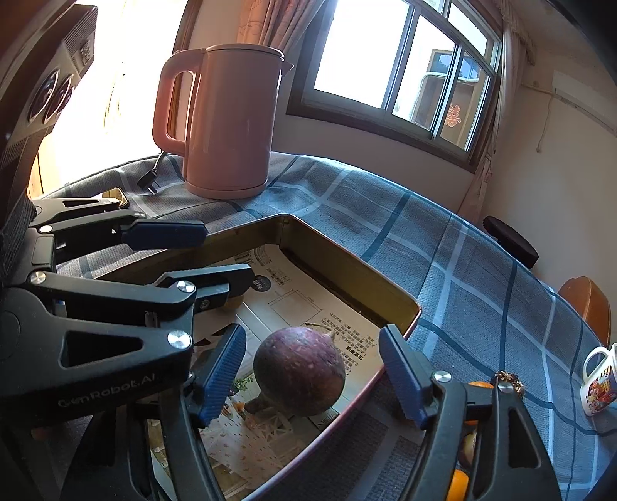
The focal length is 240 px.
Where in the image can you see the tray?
(346,266)

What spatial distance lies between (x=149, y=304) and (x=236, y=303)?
0.12m

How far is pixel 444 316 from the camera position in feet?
0.70

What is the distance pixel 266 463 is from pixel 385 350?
0.299 feet

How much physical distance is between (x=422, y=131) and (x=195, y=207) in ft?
5.42

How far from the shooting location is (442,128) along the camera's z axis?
53.78 inches

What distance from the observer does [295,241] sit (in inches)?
8.75

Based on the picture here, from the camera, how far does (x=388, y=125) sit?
119.0 centimetres

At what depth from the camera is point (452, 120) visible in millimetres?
1419

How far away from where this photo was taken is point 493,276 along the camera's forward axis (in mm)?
262

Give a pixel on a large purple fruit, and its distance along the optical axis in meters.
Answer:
(299, 372), 0.101 meters

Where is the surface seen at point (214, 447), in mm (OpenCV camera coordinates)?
(-53, 100, 94)

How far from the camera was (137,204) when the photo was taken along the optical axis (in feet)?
0.84

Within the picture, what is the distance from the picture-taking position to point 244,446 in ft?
0.33

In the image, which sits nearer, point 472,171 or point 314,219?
point 314,219

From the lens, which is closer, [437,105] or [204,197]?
[204,197]

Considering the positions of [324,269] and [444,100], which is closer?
[324,269]

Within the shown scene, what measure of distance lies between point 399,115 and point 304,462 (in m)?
1.67

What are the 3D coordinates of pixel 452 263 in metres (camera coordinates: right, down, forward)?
(0.191, -0.003, 0.278)
